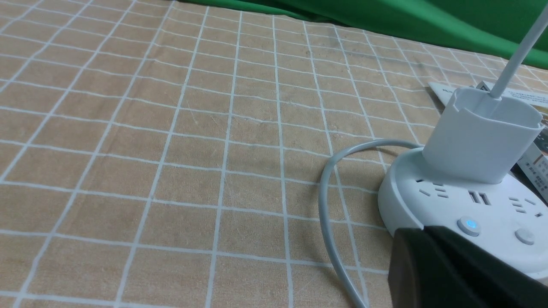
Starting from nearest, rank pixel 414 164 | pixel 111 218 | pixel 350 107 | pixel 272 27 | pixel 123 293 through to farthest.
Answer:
pixel 123 293, pixel 111 218, pixel 414 164, pixel 350 107, pixel 272 27

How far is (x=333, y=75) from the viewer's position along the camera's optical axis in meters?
0.53

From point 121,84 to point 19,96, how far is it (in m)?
0.10

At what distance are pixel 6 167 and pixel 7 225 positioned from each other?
0.07m

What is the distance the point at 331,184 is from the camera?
1.131ft

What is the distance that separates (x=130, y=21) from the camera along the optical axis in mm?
563

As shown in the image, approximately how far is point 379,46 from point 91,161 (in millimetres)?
482

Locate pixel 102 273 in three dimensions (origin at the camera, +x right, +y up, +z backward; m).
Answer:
(-0.110, -0.074, -0.248)

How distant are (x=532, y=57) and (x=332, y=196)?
59.3 cm

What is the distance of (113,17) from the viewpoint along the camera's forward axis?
1.853 feet

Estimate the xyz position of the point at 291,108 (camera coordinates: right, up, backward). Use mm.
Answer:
(18, 58, -443)

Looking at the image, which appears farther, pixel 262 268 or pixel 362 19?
pixel 362 19

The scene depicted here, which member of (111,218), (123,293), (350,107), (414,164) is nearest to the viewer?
(123,293)

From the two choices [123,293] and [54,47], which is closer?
[123,293]

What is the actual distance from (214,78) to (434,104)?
0.29 metres

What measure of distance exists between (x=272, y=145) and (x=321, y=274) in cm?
14.9

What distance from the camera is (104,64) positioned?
45.4 cm

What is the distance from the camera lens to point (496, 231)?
278 mm

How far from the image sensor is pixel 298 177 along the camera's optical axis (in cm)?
34.9

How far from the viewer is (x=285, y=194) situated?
0.33 meters

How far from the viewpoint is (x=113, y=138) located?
353 mm

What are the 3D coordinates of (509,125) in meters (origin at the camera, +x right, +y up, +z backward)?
(0.173, 0.025, -0.288)

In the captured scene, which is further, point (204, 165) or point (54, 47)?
point (54, 47)
